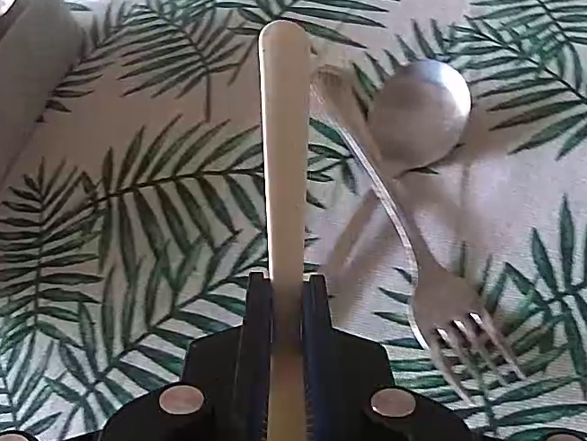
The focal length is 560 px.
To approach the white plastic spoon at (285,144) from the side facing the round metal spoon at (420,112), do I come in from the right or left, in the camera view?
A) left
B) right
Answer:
B
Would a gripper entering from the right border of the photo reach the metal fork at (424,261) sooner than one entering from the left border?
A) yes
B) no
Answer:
A
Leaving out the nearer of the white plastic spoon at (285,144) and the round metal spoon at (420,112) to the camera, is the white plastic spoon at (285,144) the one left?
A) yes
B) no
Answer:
B
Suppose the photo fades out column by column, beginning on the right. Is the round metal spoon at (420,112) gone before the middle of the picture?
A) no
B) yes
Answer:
B
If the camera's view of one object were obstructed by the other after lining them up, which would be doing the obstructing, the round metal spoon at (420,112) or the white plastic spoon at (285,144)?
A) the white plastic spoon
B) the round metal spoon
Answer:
A
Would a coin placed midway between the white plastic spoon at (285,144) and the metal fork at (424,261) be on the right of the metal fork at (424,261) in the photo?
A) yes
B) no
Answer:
B
